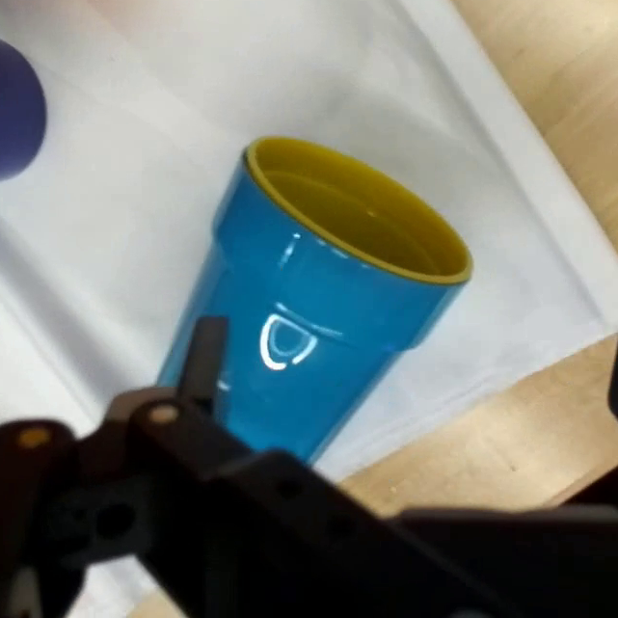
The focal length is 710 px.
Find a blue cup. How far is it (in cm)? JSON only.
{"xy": [311, 309], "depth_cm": 20.5}
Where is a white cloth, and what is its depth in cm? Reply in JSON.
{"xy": [141, 116], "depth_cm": 30.3}
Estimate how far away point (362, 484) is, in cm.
32.5
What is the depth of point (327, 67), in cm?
28.0
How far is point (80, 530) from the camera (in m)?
0.109
